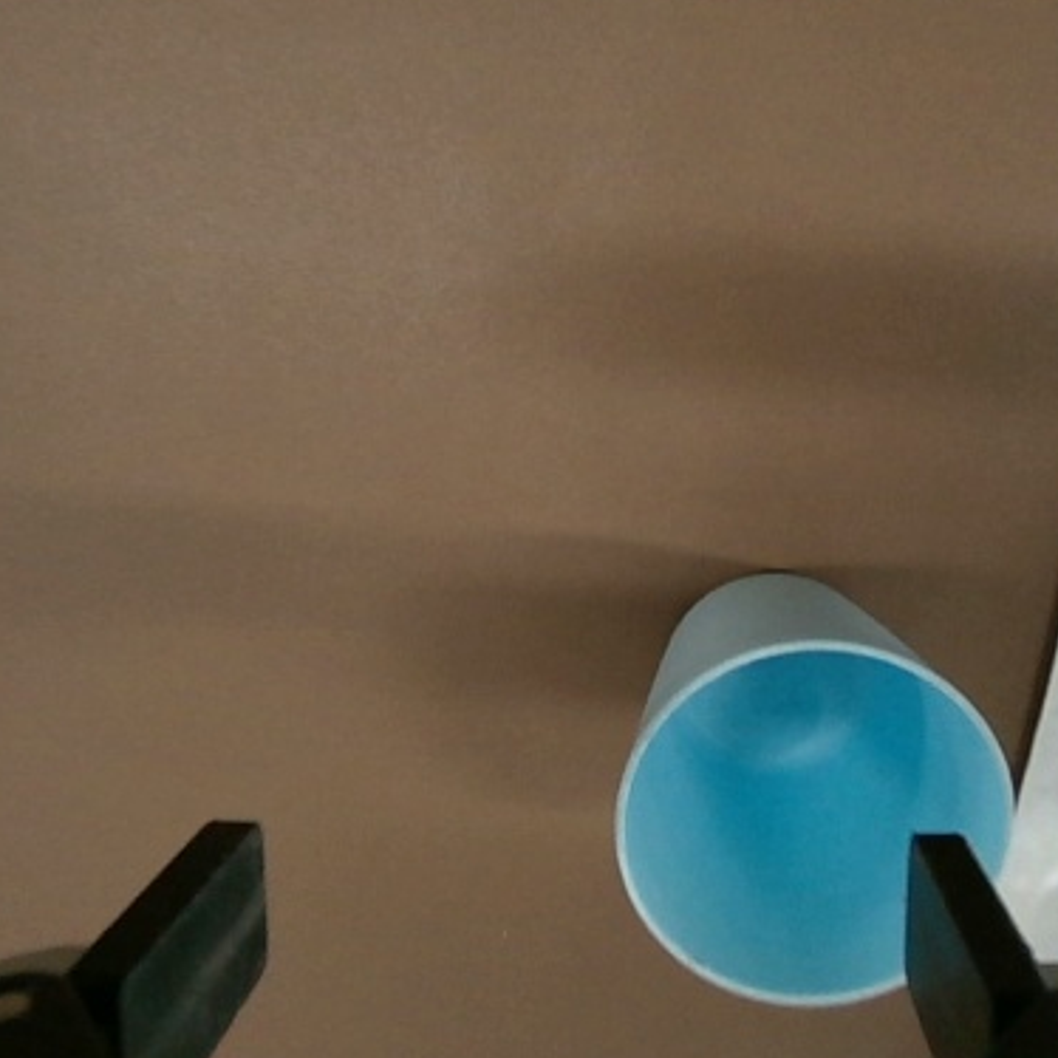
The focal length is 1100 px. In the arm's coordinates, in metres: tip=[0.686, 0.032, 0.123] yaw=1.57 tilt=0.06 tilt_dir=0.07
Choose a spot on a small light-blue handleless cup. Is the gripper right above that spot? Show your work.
Small light-blue handleless cup: at (801, 739)
Going straight down, the gripper lands at: (615, 632)
Offset right in the picture ≈ 0.049 m
Offset up in the picture ≈ -0.031 m
Picture right, in the arm's axes = (cos(yaw), sin(yaw)) = (cos(1.57), sin(1.57)) = (0.001, 1.000)
Picture up, in the arm's axes = (-sin(yaw), cos(yaw)) = (-1.000, 0.001)
Move = offset right × picture right + offset up × picture up = 0.049 × (0.001, 1.000) + (-0.031) × (-1.000, 0.001) = (0.031, 0.049) m
Target = tip + move = (0.686, 0.032) + (0.031, 0.049) = (0.717, 0.081) m
Length of the move = √(0.031² + 0.049²) = 0.058 m
Lined up (within 0.02 m)? 0.058 ≥ 0.02, so no
